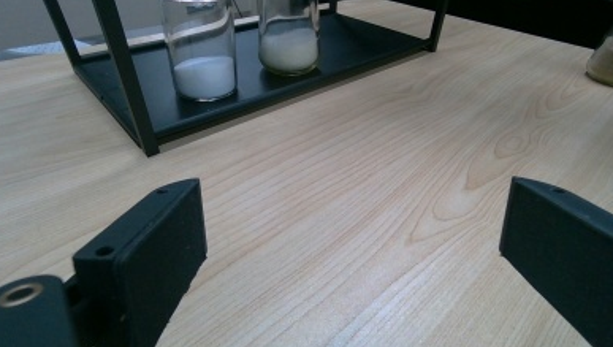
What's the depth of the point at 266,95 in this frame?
32.1 cm.
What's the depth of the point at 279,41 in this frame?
34.9 cm.
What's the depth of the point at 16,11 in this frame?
119.3 cm.
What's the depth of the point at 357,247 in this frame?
19.8 cm.
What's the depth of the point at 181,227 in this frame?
8.4 cm.
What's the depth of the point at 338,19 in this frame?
55.7 cm.
